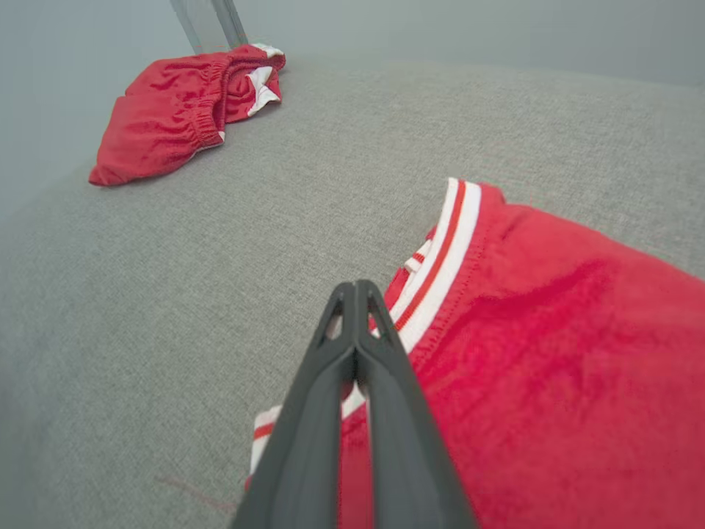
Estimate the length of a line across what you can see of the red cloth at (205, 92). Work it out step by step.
True span ≈ 21.2 cm
Opposite edges: (98, 153), (279, 51)
Apparent span = √((279 - 98)² + (153 - 51)²) = 208 px
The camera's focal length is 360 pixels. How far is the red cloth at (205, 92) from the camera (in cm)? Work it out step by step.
Distance = focal length · true span / apparent span = 360 · 21.2 / 208 = 36.7 cm
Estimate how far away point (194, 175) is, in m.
0.294
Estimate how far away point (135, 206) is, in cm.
28.7
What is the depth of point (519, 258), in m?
0.139
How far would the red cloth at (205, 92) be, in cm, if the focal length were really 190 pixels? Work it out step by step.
Distance = focal length · true span / apparent span = 190 · 21.2 / 208 = 19.4 cm
